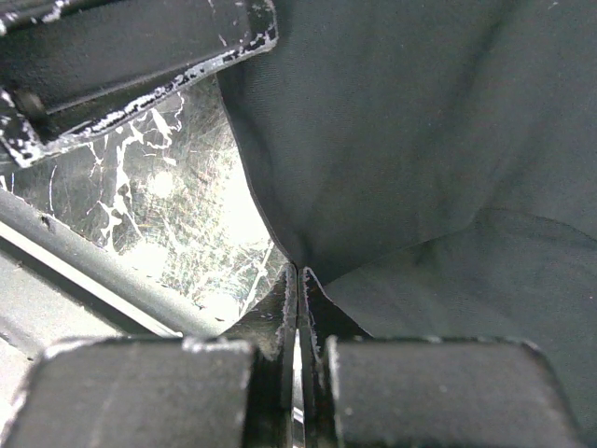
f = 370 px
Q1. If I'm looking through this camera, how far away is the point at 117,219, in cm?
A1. In this image, the depth of the point at 117,219 is roughly 18.4 cm.

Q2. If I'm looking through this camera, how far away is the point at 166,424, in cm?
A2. In this image, the depth of the point at 166,424 is roughly 3.0 cm.

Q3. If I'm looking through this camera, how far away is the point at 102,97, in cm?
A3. In this image, the depth of the point at 102,97 is roughly 8.4 cm.

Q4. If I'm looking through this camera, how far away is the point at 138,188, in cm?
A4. In this image, the depth of the point at 138,188 is roughly 17.4 cm.

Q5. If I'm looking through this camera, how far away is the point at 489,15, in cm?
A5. In this image, the depth of the point at 489,15 is roughly 11.0 cm.

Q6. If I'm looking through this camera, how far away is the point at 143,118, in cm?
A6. In this image, the depth of the point at 143,118 is roughly 16.3 cm.

